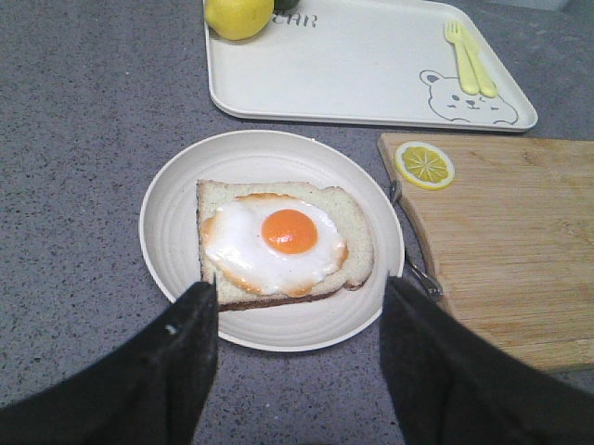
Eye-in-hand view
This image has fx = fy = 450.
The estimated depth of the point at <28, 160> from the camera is 36.1cm.
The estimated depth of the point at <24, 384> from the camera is 26.3cm.
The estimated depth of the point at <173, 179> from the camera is 35.7cm.
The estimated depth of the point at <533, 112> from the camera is 53.9cm.
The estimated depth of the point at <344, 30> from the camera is 58.6cm.
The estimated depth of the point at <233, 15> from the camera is 48.0cm.
